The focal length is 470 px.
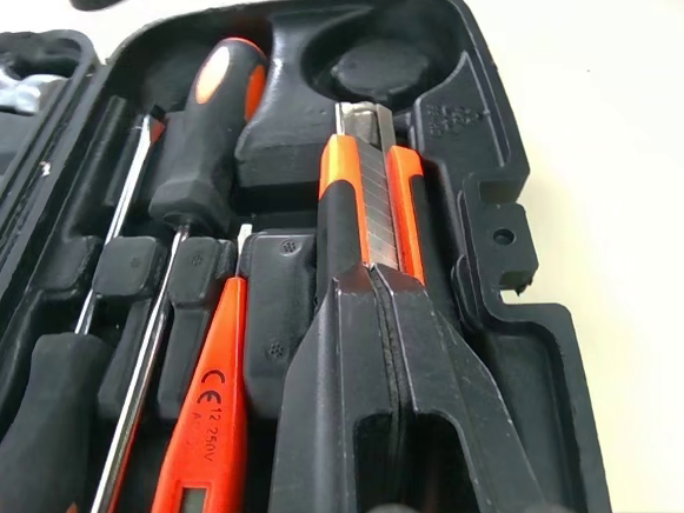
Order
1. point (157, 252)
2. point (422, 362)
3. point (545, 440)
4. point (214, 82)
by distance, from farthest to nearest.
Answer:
point (214, 82)
point (157, 252)
point (545, 440)
point (422, 362)

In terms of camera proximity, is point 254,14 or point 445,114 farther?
point 254,14

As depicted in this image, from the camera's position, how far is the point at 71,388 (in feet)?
0.368

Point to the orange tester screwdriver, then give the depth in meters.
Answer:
(208,432), 0.102 meters

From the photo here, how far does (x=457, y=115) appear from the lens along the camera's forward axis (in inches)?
5.65

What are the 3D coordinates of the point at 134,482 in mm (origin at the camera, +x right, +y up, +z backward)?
(-48, -53, -106)

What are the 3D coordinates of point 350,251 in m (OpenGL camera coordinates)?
(0.002, 0.001, -0.105)

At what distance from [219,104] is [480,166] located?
90 millimetres

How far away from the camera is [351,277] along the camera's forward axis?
3.62 inches

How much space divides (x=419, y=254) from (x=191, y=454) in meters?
0.069

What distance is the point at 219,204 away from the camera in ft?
0.464

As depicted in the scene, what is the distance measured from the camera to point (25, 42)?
0.652ft

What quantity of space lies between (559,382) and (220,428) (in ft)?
0.238

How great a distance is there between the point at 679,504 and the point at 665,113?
0.412 feet

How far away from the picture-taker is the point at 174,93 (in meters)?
0.187

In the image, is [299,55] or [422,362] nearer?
[422,362]

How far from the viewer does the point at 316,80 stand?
0.167m

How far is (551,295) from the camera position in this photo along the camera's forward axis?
0.433ft

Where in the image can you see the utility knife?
(367, 195)
